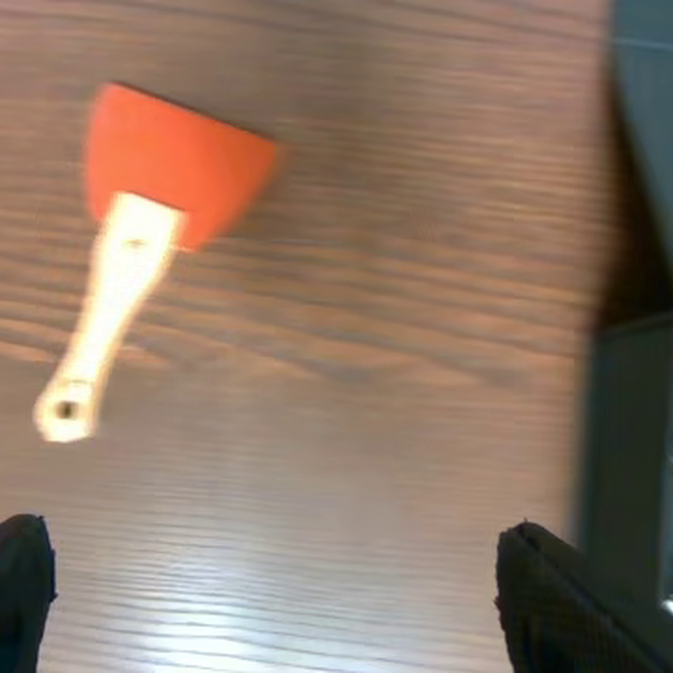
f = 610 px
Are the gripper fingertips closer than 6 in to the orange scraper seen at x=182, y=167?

No

